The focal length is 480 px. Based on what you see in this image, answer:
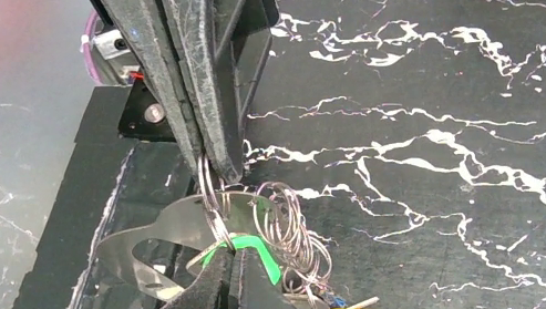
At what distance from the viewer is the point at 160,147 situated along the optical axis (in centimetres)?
42.1

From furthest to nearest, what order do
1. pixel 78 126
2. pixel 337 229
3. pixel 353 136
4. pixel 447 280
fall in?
pixel 78 126, pixel 353 136, pixel 337 229, pixel 447 280

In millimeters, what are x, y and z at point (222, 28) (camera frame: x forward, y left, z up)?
(161, 17, 41)

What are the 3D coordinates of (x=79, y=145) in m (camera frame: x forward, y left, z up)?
(0.436, 0.177, 0.008)

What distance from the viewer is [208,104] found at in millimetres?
140

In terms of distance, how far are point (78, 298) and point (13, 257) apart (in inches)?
3.01

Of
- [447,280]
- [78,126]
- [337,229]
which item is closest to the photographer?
[447,280]

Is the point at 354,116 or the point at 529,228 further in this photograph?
the point at 354,116

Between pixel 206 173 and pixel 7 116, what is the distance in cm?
41.2

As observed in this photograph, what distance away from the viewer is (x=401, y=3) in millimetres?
454

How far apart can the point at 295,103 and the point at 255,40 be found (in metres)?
0.23

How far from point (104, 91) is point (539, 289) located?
0.40m

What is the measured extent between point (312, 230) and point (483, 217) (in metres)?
0.12

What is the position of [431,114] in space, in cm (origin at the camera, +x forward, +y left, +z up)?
(38.8, -12.5, 3.1)

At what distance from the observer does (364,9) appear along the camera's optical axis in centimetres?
45.8

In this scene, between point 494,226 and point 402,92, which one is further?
point 402,92

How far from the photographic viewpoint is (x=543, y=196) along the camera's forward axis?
0.34m

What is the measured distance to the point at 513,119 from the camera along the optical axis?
0.37 m

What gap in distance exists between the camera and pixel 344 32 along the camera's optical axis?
1.469ft

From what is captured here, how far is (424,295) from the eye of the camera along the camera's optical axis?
0.32 meters

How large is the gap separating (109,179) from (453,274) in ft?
0.93

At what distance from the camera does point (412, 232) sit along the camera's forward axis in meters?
0.34
